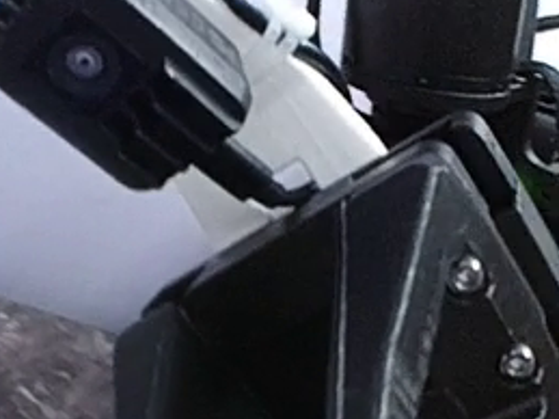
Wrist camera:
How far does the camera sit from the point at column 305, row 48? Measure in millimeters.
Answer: 168 mm
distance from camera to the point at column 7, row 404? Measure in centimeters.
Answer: 49.9 cm
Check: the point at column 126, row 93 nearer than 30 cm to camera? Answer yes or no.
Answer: yes
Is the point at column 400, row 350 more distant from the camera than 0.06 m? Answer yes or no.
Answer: yes
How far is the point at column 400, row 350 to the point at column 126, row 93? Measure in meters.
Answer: 0.074 m
